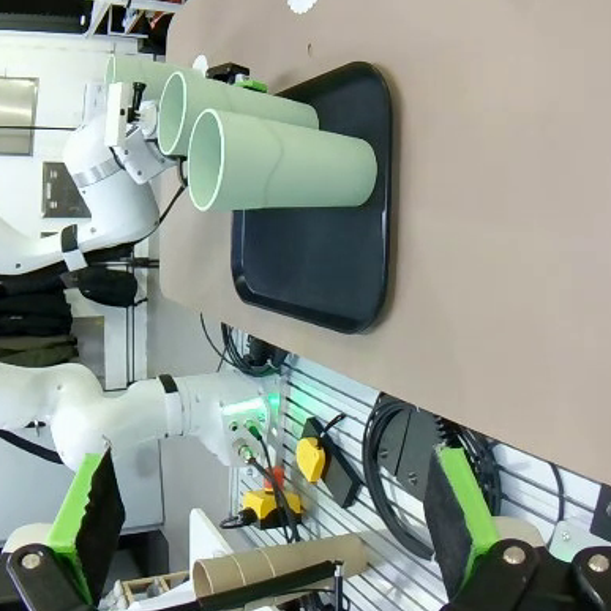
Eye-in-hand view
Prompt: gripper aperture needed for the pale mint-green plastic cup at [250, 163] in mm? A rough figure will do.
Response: 73 mm

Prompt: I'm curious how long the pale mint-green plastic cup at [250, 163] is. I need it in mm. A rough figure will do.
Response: 171 mm

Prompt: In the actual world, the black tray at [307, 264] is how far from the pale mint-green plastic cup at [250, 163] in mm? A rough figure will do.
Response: 210 mm

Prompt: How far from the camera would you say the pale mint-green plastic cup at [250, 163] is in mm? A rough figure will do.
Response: 448 mm

